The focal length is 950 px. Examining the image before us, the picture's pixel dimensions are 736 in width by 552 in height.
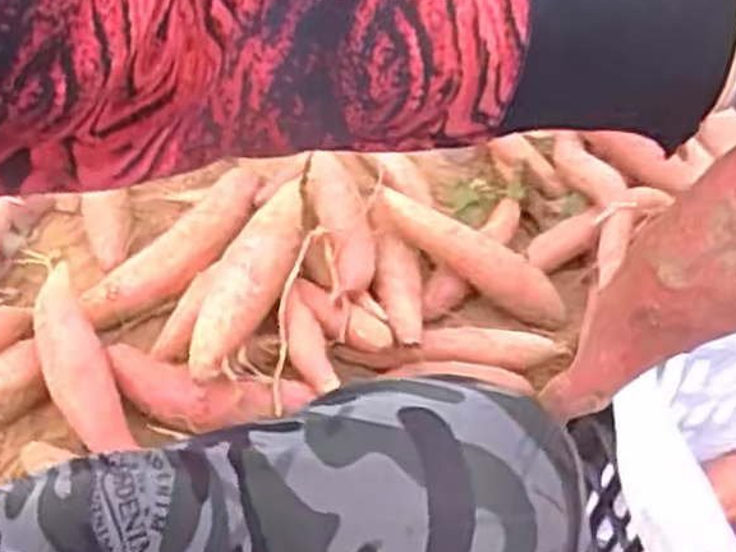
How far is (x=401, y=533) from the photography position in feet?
1.158

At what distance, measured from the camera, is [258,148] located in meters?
0.338

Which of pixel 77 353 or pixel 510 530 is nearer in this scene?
pixel 510 530

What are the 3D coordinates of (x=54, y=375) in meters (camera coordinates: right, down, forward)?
(-0.263, 0.083, 0.779)

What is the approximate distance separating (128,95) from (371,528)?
18.1cm

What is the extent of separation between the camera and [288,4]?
1.037 feet

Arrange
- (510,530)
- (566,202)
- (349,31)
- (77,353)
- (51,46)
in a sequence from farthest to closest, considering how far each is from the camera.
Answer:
(566,202) → (77,353) → (510,530) → (349,31) → (51,46)

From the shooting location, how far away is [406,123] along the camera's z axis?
0.347 m

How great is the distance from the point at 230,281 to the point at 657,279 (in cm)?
54.2

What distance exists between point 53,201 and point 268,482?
0.682 m

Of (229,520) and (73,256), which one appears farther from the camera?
(73,256)

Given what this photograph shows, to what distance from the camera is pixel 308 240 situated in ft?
2.854

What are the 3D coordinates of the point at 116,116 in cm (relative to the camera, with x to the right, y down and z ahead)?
(-9.0, -5.7, 33.4)

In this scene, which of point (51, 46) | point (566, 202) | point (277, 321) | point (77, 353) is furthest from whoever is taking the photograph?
point (566, 202)

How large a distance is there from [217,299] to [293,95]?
0.559 metres

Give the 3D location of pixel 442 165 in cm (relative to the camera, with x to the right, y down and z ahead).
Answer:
(8.3, -12.6, 109.7)

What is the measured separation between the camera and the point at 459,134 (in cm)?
35.8

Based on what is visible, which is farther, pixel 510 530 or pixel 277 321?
pixel 277 321

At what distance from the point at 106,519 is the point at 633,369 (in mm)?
229

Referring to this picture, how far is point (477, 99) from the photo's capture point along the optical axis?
0.338 meters

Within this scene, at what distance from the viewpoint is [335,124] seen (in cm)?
32.3

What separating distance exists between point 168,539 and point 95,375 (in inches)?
16.79

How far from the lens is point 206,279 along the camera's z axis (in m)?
0.877
